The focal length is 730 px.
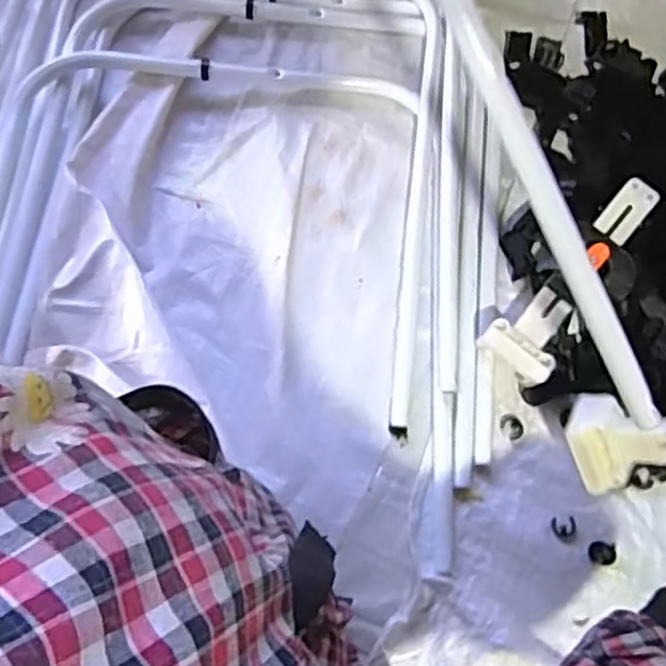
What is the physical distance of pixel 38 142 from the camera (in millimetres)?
708

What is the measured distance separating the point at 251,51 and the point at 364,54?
11.6 cm

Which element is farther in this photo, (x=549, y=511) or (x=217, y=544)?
(x=549, y=511)

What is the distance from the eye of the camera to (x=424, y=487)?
613 millimetres

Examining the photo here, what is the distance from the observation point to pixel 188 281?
2.221 ft

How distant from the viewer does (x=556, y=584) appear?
0.595 m

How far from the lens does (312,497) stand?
609 millimetres

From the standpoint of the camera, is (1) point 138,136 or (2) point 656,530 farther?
(1) point 138,136

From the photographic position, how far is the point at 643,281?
0.649 m

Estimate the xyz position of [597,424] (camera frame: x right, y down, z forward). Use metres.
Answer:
(0.184, 0.063, 0.507)

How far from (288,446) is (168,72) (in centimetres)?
38.1

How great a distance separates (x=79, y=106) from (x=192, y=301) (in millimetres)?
228

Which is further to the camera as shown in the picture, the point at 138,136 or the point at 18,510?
the point at 138,136

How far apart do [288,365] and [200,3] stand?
15.36 inches

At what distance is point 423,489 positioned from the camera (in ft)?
2.013

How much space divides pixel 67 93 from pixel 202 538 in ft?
1.912

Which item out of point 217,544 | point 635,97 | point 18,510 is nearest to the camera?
point 18,510

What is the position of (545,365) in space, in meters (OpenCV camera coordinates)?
(0.175, 0.026, 0.598)

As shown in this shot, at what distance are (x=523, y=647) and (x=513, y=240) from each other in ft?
1.113

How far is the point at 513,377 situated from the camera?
24.83 inches

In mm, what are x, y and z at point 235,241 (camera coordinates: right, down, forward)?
(-91, -86, 689)

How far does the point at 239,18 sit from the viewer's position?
29.18 inches

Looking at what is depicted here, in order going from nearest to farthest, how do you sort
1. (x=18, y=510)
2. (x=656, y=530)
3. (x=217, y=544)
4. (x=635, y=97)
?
(x=18, y=510)
(x=217, y=544)
(x=656, y=530)
(x=635, y=97)
